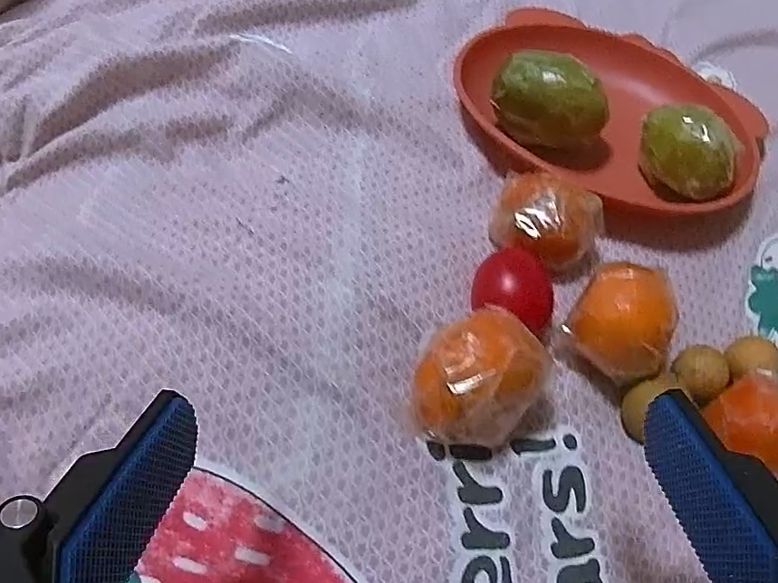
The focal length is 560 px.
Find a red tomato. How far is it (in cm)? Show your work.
Pixel: (515, 283)
Opposite edges: (477, 271), (553, 301)
Span in pixels = sqrt((553 - 477)**2 + (301 - 271)**2) = 82 px
Actual span ~ 2.8 cm
Distance = focal length * actual span / span in pixels = 560 * 2.8 / 82 = 19.1 cm
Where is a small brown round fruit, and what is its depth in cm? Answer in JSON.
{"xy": [752, 353], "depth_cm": 18.7}
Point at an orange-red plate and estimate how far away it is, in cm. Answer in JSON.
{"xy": [641, 75], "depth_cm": 28.4}
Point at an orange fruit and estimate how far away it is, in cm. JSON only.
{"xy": [621, 324], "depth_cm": 17.2}
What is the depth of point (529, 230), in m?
0.20
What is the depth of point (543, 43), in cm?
29.1
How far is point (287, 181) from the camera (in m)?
0.22
